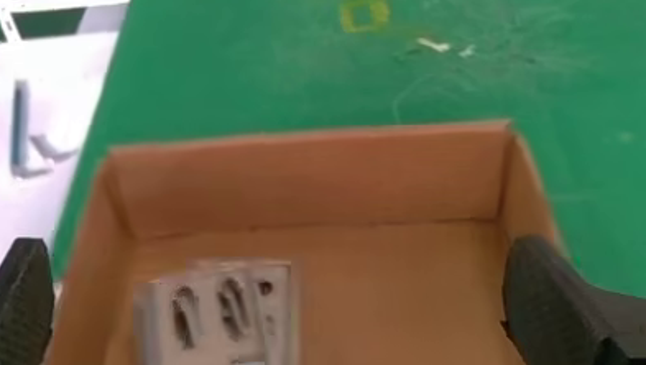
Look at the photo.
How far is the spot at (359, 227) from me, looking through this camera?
32.5 centimeters
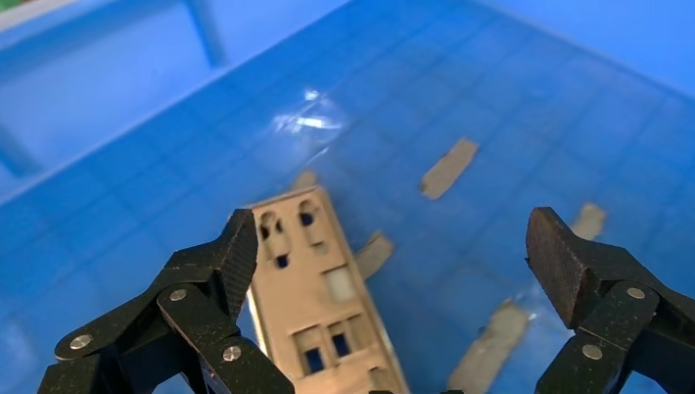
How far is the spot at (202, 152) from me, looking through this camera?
23.4 centimeters
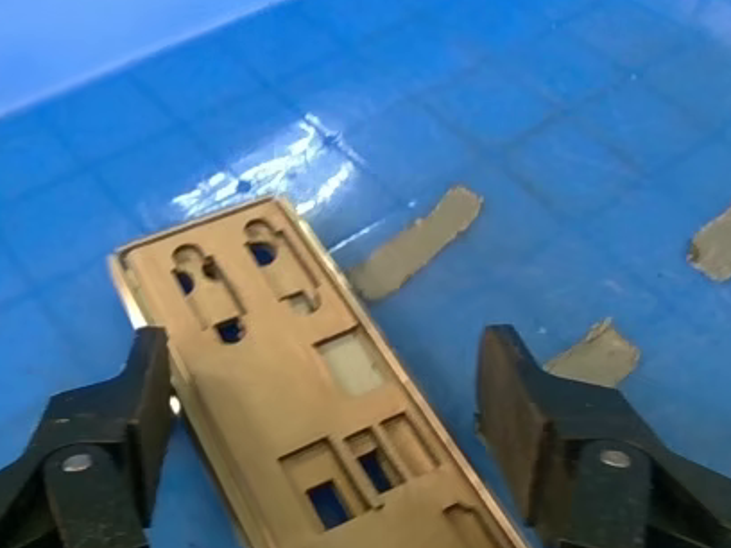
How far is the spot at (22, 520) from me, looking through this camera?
10.4 centimeters
